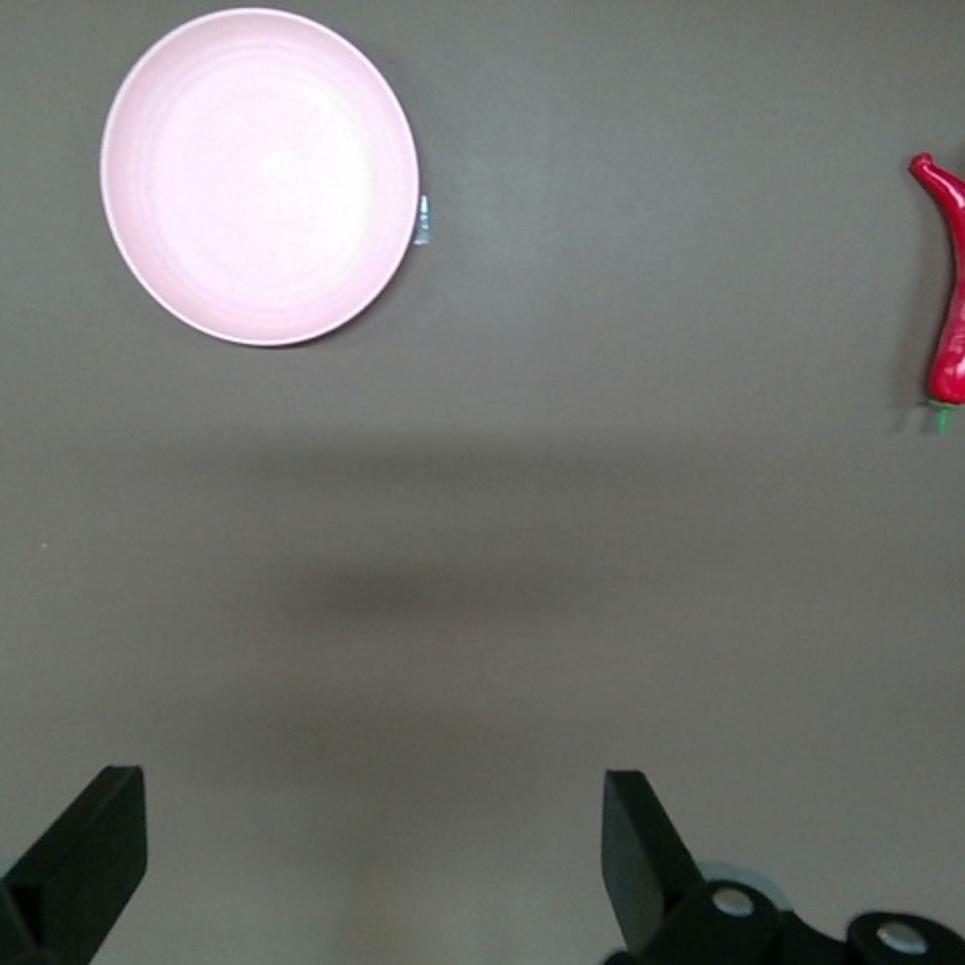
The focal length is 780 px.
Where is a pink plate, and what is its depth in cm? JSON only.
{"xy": [260, 177], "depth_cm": 50.1}
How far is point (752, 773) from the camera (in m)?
0.59
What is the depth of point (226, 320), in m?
0.52
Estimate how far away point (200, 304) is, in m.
0.52
